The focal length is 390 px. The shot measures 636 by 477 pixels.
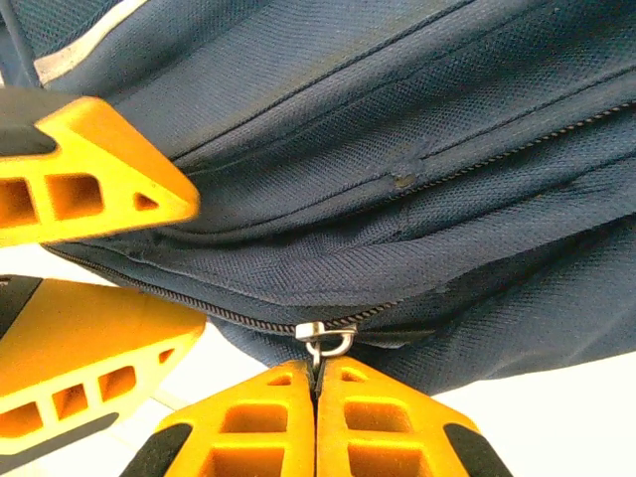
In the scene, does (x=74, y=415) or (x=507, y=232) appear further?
(x=74, y=415)

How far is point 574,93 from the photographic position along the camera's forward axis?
0.07m

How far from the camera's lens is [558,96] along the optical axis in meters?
0.08

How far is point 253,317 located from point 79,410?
0.06 m

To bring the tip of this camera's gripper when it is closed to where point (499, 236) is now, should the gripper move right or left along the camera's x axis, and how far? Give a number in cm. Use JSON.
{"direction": "right", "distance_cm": 3.9}

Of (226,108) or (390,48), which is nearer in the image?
(390,48)

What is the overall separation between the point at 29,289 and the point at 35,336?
2.7 cm

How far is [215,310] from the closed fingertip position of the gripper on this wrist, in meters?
0.03

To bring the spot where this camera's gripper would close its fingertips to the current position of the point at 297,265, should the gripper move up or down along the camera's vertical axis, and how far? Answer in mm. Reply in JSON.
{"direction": "up", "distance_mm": 27}

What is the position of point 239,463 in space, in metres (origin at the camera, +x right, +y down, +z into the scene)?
(-0.012, 0.035, 0.061)

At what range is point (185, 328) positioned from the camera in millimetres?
118

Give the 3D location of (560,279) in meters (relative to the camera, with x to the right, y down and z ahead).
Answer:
(0.057, 0.010, 0.090)

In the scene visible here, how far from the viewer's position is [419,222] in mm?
91

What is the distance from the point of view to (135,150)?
92mm

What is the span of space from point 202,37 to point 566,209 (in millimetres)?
101

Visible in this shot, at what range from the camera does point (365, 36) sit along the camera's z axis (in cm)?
8.2

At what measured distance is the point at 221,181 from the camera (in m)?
0.11

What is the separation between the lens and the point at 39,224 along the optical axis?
8.2cm

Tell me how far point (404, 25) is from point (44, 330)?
0.12m

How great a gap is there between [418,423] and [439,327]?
4.3 cm

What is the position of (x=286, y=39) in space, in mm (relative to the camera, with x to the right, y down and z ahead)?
(-7, -48, 94)

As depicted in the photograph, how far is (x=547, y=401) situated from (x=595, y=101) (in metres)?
0.12

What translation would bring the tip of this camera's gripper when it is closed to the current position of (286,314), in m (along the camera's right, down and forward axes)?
(-0.008, -0.014, 0.003)

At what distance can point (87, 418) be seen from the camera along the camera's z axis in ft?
0.36
